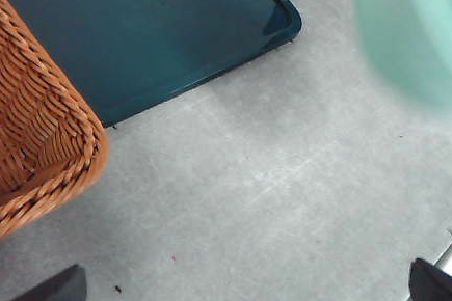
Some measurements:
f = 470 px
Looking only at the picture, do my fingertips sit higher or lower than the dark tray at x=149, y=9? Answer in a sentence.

In the picture, the fingertips appear lower than the dark tray at x=149, y=9.

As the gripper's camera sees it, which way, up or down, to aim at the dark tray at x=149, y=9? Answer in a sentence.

Pointing the TCP at the dark tray at x=149, y=9 means moving it in the image up.

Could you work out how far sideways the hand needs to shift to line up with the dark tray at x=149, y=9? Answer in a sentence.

Laterally, the dark tray at x=149, y=9 lies away from the gripper tips by 91 millimetres to the left.

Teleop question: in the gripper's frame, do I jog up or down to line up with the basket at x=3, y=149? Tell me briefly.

The gripper should go down.

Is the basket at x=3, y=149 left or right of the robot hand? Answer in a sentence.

With respect to the fingers, the basket at x=3, y=149 is located on the left.

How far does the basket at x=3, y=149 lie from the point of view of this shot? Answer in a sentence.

The estimated depth of the basket at x=3, y=149 from the camera is 314 millimetres.

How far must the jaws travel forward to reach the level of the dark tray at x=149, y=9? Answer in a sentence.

The remaining forward travel before the fingers are even with the dark tray at x=149, y=9 is 338 millimetres.

